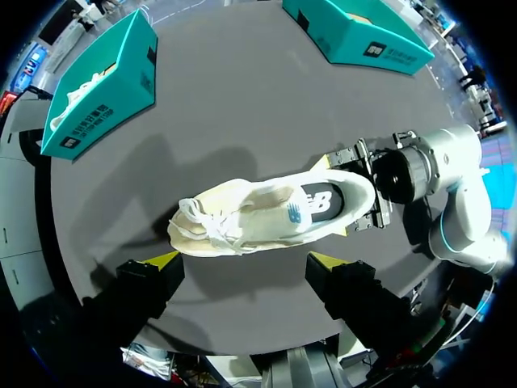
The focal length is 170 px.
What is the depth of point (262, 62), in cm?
27.8
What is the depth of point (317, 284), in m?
0.09
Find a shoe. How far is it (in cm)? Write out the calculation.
Position in the image: (266, 213)
Edges: (264, 181), (279, 248)
Size in pixels = sqrt((279 - 264)^2 + (248 - 181)^2) = 69 px
Actual size: about 7.7 cm
Distance = focal length * actual size / size in pixels = 170 * 7.7 / 69 = 19.0 cm
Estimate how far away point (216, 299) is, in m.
0.28
